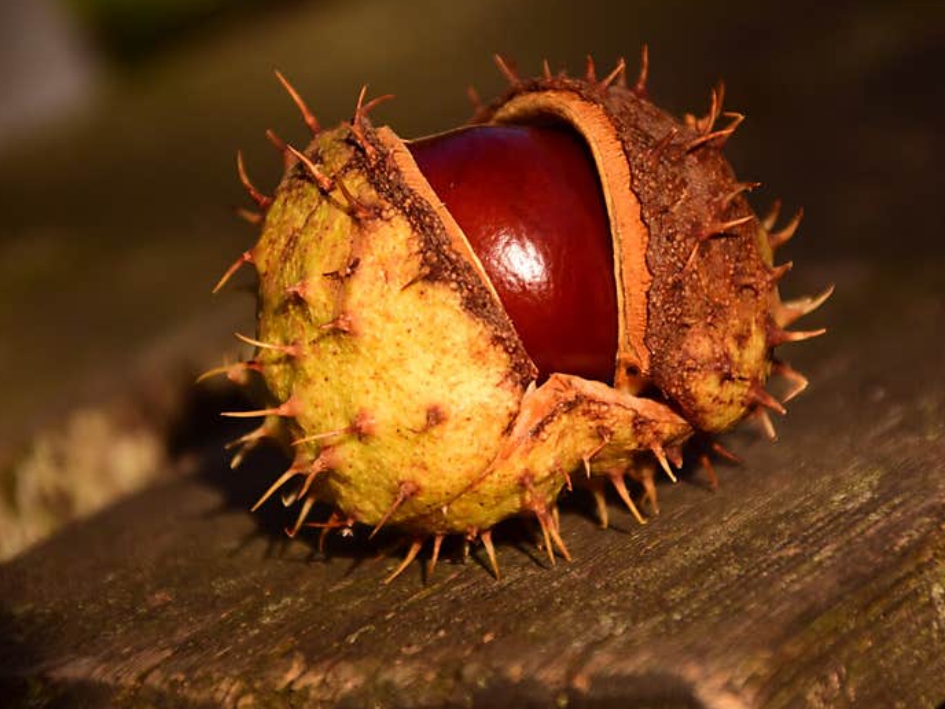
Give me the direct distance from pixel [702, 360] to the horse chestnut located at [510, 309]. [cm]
Approximately 2 cm.

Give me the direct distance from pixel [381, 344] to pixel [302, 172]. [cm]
Approximately 2 cm.

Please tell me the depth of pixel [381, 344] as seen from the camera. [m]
Approximately 0.21 m.

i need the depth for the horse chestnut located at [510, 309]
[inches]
Approximately 8 in.

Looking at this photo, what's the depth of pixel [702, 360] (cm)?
Approximately 22 cm.

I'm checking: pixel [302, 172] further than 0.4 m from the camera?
Nope.

